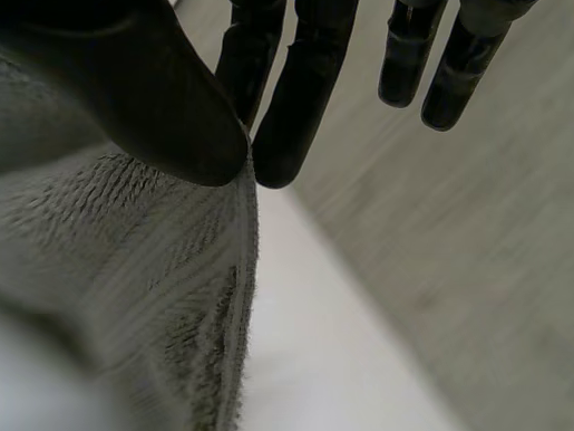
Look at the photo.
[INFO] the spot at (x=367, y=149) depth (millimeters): 675
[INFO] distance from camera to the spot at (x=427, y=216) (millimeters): 619
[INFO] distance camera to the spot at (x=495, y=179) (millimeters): 576
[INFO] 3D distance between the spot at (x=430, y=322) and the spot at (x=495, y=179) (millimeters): 207
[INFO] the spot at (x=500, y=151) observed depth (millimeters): 574
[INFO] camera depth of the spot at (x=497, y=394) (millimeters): 555
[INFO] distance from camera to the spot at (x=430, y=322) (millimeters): 606
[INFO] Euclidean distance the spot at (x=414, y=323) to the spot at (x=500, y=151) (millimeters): 256
